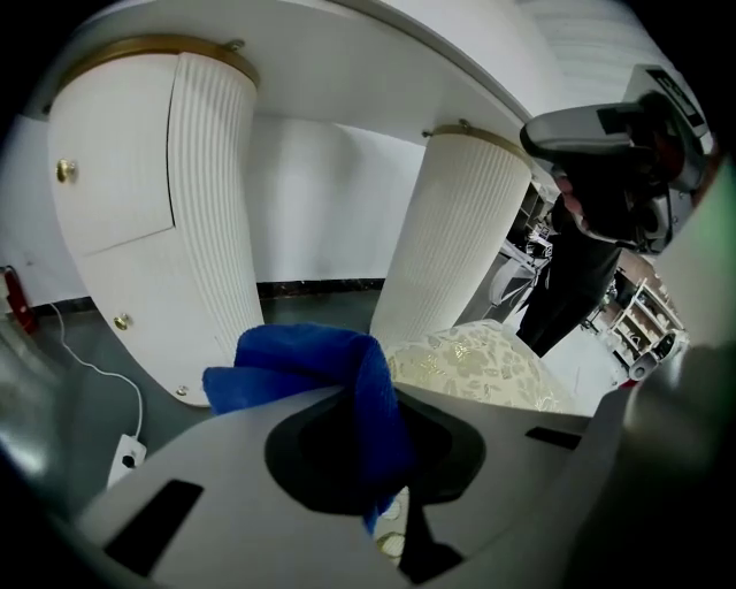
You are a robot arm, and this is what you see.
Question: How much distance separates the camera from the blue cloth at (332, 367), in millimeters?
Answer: 107

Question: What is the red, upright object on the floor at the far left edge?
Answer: Probably a fire extinguisher

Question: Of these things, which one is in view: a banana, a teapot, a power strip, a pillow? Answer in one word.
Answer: Strip

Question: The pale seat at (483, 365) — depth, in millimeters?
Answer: 150

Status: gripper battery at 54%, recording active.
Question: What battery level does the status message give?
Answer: 54%

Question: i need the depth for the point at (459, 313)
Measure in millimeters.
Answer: 514

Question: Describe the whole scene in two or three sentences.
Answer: A gripper holds a piece of blue fabric near a white table or desk with rounded, ribbed supports, one of which has doors with gold knobs. A pale seat with a floral pattern is beside it, and a white power strip lies on the dark floor. On the right, a person in dark clothes stands near another handheld device, with cluttered shelves behind.

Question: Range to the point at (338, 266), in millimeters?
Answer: 820

